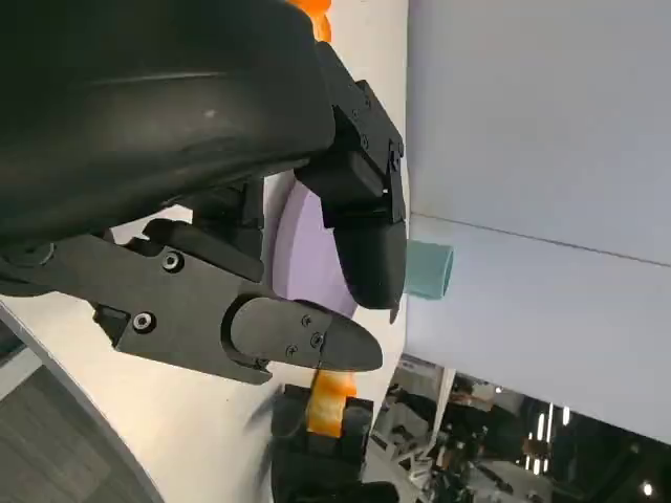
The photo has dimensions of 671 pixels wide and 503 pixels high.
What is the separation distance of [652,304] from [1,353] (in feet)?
3.700

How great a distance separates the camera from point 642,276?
0.558 m

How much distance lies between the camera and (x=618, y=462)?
2.961 metres

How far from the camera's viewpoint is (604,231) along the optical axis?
21.63 inches

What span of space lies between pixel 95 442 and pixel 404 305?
0.832 m

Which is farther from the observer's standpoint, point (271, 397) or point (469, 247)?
point (469, 247)

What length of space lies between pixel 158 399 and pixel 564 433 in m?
3.657

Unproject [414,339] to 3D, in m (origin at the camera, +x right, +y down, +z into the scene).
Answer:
(0.159, 0.186, 0.894)

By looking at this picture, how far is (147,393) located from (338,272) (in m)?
0.261

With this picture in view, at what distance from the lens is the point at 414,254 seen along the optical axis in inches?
22.93

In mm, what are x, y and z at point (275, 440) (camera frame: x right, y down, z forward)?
(-57, 164, 359)

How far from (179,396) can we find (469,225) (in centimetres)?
52.7

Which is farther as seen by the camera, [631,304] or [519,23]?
[631,304]

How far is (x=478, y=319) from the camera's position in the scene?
76.3cm

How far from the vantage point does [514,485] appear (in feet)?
10.196

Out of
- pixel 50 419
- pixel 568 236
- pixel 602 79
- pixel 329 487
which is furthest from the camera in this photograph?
pixel 50 419

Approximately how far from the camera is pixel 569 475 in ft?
10.137

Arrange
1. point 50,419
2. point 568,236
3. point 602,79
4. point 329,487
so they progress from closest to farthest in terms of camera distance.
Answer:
point 329,487
point 602,79
point 568,236
point 50,419

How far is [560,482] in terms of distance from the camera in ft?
10.163

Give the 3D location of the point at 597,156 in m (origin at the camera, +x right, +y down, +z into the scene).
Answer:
(0.313, -0.119, 0.500)

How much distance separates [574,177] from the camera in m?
0.528

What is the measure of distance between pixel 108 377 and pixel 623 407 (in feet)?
2.721
